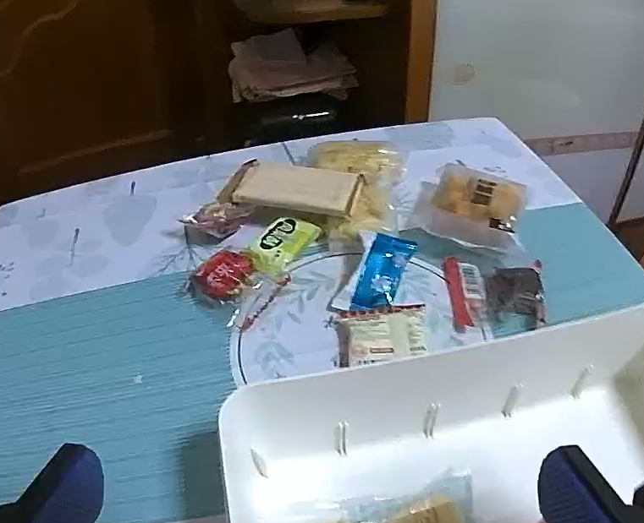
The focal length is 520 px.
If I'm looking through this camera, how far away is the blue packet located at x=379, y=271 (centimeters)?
41.7

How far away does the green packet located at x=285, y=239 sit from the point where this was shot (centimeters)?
45.9

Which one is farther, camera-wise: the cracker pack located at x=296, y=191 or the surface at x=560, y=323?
cracker pack located at x=296, y=191

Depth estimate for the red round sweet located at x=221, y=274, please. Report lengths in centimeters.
41.3

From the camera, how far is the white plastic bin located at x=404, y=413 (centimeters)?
31.0

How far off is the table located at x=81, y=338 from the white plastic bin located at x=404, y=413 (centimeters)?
27.1

